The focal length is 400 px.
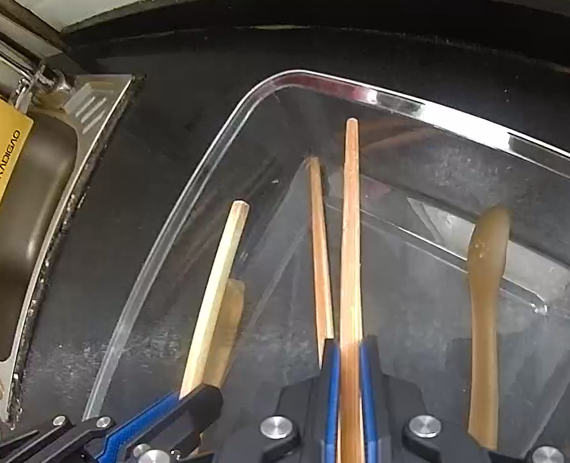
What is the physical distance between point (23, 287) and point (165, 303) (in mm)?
279

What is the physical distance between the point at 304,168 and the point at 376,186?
41 millimetres

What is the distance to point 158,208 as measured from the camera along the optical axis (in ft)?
0.88

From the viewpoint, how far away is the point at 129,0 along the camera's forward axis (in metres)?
0.35

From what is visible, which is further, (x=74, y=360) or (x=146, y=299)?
(x=74, y=360)

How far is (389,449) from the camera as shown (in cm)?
6.8

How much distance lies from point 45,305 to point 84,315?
0.264 ft

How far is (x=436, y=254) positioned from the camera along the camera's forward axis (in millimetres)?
161

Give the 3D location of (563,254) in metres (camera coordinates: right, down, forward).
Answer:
(0.113, 0.008, 0.132)

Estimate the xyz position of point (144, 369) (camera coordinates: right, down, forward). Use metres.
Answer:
(-0.079, 0.073, 0.197)

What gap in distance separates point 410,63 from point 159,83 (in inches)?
8.82

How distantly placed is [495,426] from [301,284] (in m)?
0.11

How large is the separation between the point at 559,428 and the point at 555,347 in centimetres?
3.5

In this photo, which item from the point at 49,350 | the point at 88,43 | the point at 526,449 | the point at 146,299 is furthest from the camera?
the point at 88,43

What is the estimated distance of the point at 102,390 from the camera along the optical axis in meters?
0.18

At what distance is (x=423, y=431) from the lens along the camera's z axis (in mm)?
70

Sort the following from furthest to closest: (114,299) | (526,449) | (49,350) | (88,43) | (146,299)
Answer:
(88,43), (49,350), (114,299), (146,299), (526,449)

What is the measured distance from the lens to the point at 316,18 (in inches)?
9.52

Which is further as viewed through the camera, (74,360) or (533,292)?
(74,360)

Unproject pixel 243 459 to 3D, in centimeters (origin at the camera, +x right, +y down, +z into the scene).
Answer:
(-0.9, 4.3, 6.7)

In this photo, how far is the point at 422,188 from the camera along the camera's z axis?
0.17 metres

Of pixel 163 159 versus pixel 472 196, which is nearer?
pixel 472 196

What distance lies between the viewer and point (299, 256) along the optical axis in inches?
7.67
